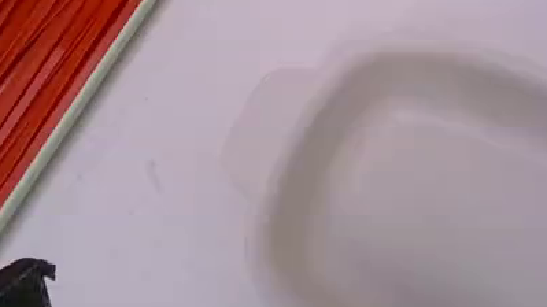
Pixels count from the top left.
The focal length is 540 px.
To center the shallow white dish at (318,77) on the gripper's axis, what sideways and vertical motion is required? Right by 0.4 centimetres, down by 2.9 centimetres
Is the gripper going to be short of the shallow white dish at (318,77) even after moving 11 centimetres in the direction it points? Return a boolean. True
